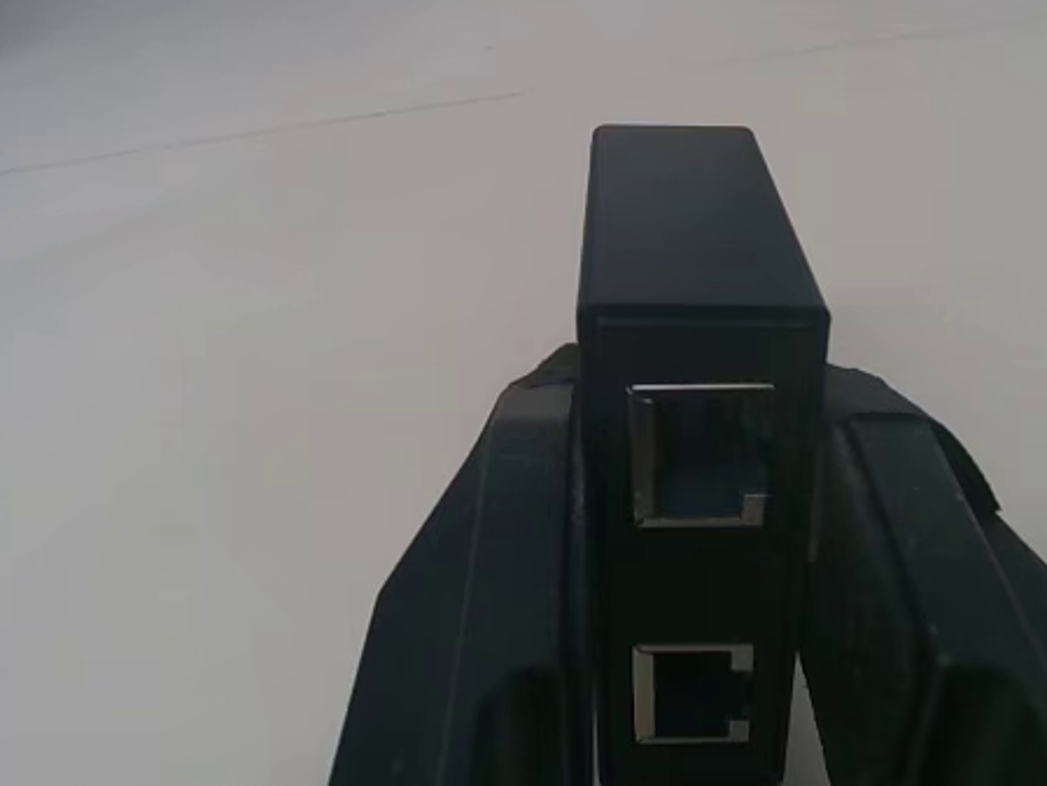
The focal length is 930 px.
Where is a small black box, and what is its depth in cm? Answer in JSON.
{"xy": [705, 323], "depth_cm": 7.2}
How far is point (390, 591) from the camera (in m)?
0.063
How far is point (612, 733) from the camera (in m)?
0.083
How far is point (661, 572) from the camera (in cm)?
7.8
